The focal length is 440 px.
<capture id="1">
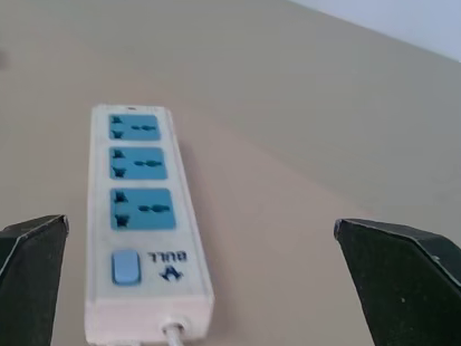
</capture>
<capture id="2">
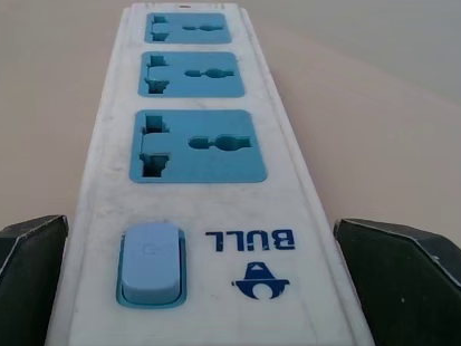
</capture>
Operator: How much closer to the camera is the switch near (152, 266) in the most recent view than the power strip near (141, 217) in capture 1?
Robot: 15.3 cm.
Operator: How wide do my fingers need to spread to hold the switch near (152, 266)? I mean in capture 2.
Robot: About 1.1 cm.
